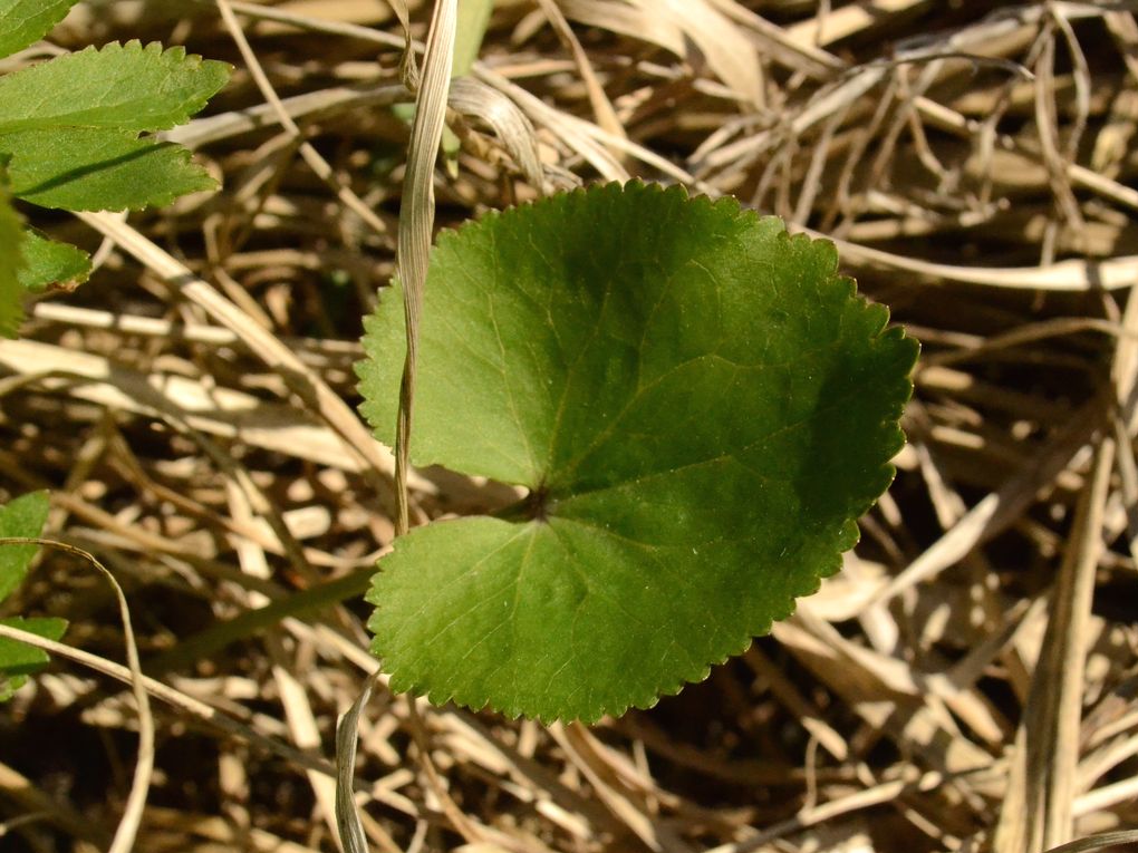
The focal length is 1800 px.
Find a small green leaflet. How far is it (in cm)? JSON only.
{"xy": [628, 445], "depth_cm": 15.9}
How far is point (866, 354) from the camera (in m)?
0.149
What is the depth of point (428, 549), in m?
0.155
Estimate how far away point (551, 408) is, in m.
0.162
